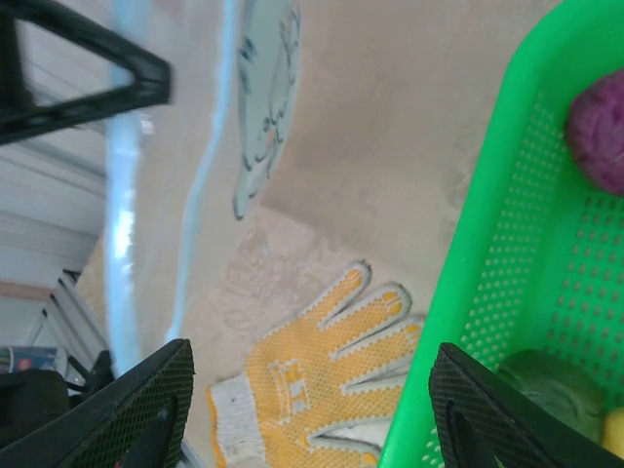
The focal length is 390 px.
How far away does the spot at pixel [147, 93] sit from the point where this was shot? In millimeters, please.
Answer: ~153 millimeters
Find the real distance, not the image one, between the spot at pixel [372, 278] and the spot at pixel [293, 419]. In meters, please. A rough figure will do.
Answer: ~0.14 meters
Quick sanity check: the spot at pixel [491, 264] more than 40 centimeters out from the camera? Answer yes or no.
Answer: no
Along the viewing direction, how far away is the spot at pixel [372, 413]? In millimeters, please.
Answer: ~296 millimeters
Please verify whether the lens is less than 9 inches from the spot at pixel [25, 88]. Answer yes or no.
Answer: yes
